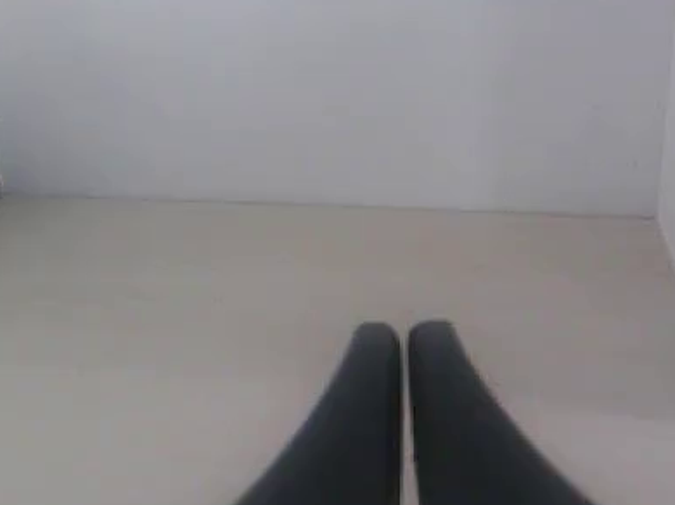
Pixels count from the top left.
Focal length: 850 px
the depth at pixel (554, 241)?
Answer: 63.7cm
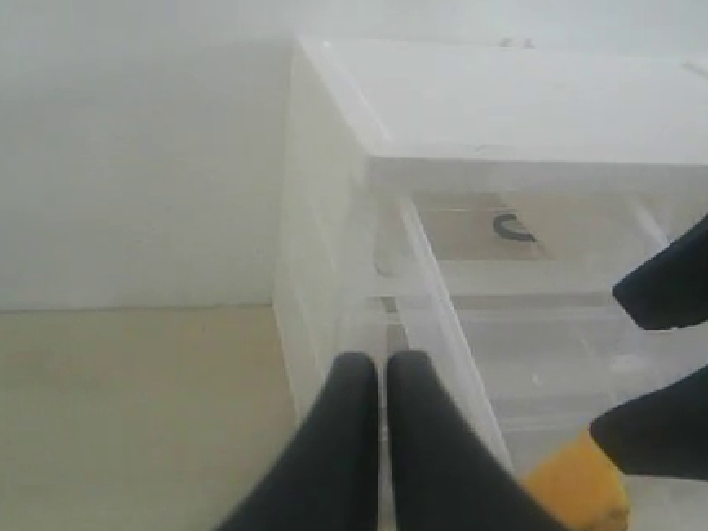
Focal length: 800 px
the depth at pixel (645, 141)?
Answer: 44.1cm
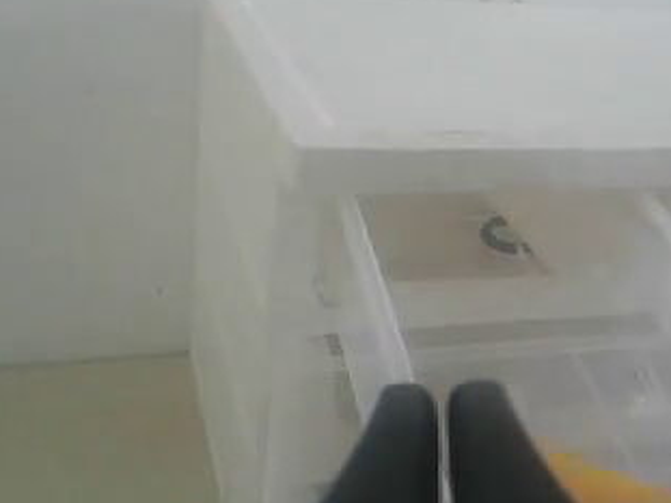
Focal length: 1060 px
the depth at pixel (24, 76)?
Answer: 58.7cm
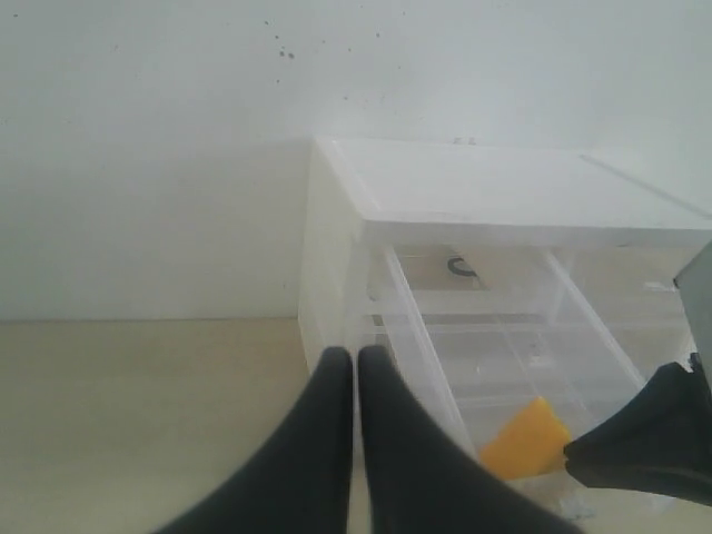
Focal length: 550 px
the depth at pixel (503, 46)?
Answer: 59.0cm
